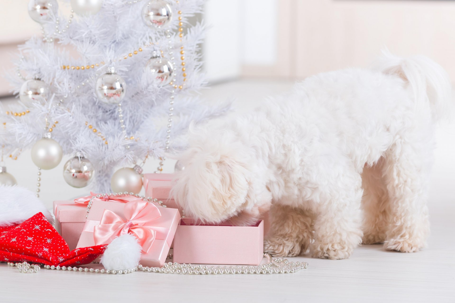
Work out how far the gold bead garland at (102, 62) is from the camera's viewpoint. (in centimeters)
The gold bead garland at (102, 62) sits about 149.7 cm away.
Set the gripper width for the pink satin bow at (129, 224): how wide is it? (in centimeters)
10.4 cm wide.
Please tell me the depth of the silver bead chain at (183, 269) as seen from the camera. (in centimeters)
Maybe 118.9 cm.
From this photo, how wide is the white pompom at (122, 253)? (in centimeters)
Roughly 5.9 cm.
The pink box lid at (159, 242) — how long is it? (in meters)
Best guess, 0.132 m.
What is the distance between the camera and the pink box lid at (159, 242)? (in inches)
Approximately 47.0 in.
